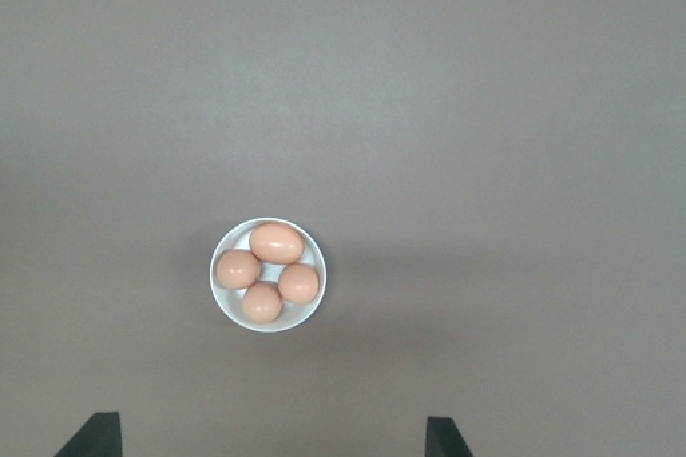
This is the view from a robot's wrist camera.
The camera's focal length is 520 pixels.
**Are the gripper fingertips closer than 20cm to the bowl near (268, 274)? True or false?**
false

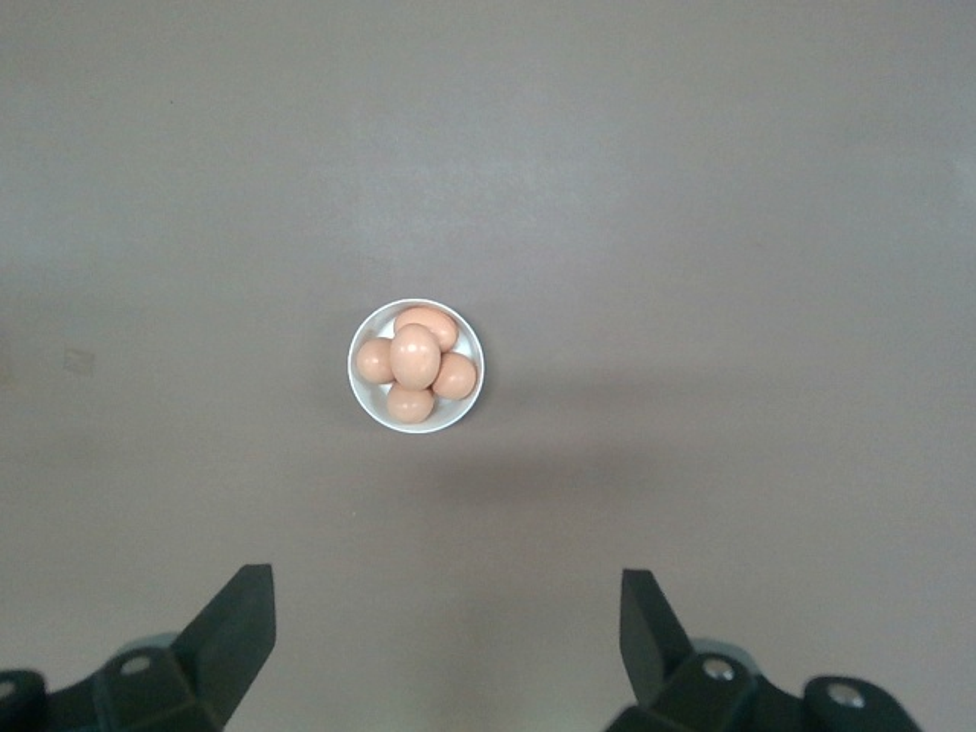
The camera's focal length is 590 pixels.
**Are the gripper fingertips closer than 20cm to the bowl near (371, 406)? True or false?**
false

